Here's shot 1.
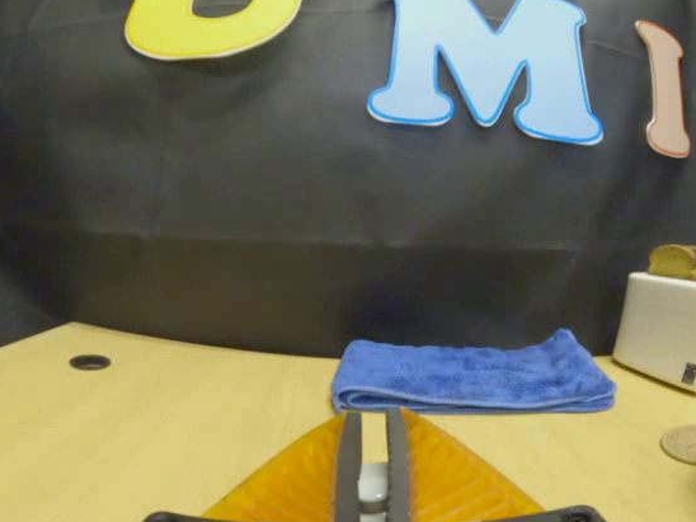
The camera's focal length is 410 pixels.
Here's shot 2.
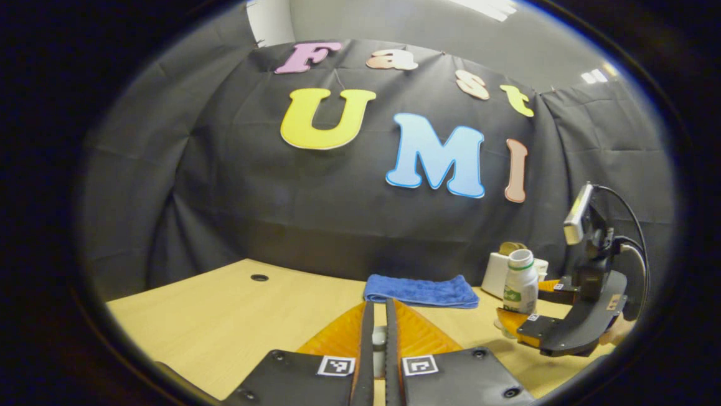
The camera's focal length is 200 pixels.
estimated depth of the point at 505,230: 64.2 cm
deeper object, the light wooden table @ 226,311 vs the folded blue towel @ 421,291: The folded blue towel
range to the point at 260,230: 65.2 cm
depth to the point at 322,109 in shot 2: 70.5 cm
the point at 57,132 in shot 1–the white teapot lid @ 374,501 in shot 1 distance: 72.0 cm
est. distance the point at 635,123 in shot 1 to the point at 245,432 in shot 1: 78.1 cm
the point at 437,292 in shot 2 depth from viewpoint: 50.6 cm
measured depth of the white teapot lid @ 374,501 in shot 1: 7.8 cm
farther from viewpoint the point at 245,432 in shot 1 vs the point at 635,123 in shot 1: The point at 635,123 in shot 1
